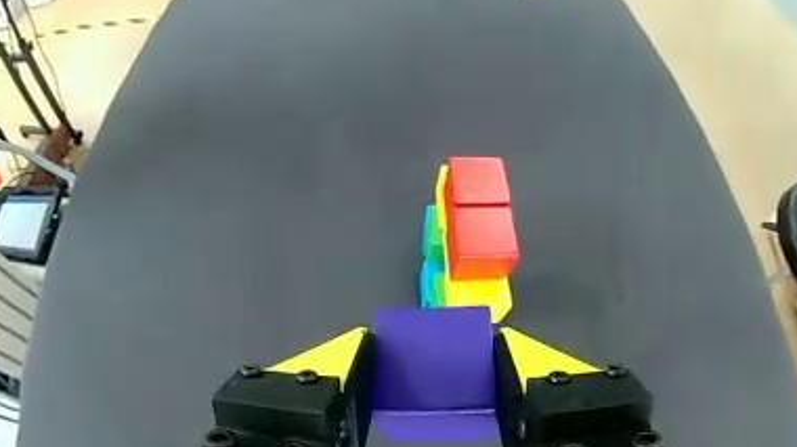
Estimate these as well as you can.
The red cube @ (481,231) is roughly 3.4 cm across.
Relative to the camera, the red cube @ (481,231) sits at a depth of 21.7 cm.
